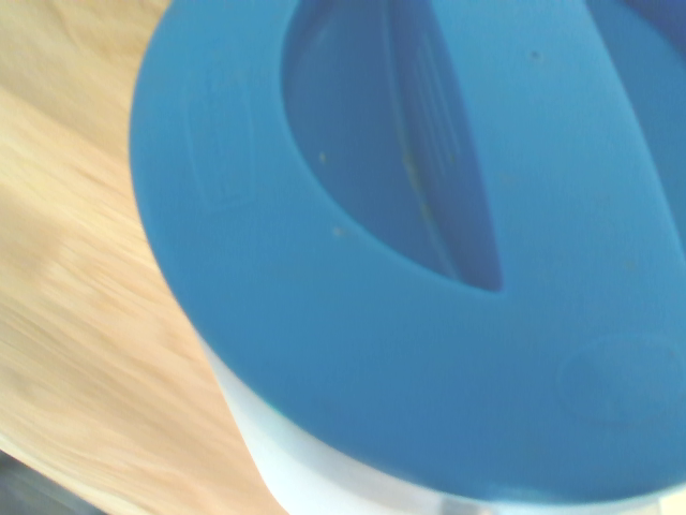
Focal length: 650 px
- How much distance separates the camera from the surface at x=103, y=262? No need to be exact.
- 44 cm
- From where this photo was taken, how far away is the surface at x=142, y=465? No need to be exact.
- 44 cm
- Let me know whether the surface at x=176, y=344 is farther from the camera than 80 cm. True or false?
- false
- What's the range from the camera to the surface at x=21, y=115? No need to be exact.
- 44 cm
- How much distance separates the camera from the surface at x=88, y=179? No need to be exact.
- 44 cm
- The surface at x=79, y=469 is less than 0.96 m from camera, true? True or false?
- true
